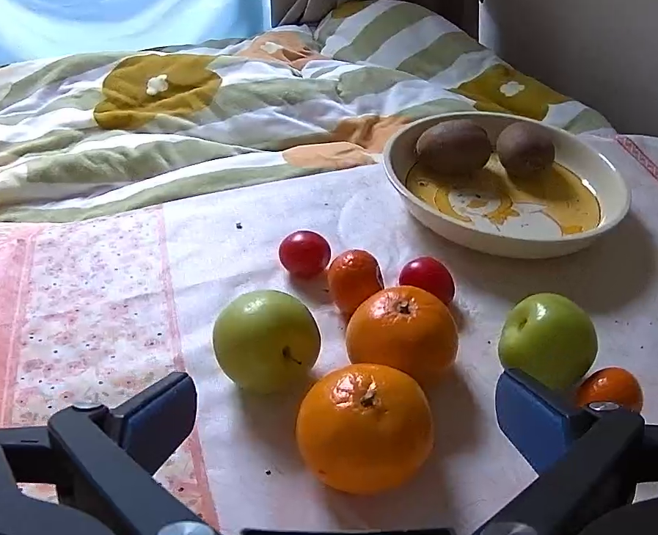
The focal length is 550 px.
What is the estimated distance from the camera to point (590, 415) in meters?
0.101

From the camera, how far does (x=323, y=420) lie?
226 mm

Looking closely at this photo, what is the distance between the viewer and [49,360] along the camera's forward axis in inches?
11.99

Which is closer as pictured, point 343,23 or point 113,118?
point 113,118

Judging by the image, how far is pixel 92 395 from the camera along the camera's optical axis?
0.285 metres

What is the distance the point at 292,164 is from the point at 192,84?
0.322 m

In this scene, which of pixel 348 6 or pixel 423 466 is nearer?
pixel 423 466

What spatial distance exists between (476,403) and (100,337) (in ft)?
0.744

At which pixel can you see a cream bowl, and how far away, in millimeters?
[613, 201], 392 millimeters

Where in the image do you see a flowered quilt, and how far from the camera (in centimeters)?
(63,128), 92.5 centimeters

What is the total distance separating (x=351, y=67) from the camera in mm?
1010

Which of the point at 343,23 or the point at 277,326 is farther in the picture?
the point at 343,23

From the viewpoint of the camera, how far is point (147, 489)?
0.074 meters

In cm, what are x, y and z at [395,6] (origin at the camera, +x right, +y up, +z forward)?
(15.5, 61.7, 119.0)

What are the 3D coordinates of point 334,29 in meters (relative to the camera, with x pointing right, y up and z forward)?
(0.010, 0.590, 1.274)

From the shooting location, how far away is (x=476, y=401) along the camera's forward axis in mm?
282

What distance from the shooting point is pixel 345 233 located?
39.8 centimetres

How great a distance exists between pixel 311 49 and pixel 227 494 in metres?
1.202

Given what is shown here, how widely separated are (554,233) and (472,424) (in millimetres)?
183
